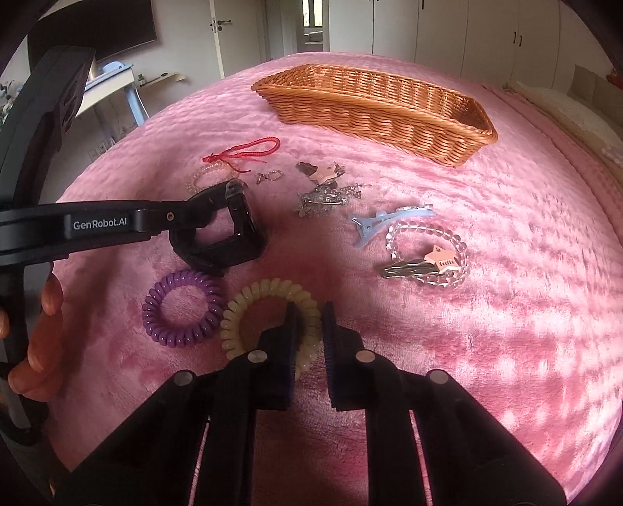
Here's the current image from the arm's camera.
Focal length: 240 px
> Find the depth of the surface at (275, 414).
roughly 3.7 inches
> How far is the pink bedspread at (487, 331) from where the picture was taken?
roughly 4.4 inches
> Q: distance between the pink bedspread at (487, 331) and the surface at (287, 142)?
roughly 10.1 inches
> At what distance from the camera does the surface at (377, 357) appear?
roughly 3.0 inches
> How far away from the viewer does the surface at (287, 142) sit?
roughly 9.7 inches
